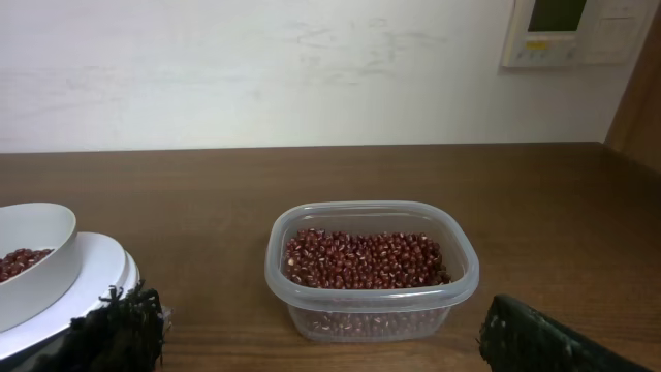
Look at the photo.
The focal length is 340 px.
left or right from the fingertips to the white bowl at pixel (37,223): left
the white bowl depth estimate: 30 centimeters
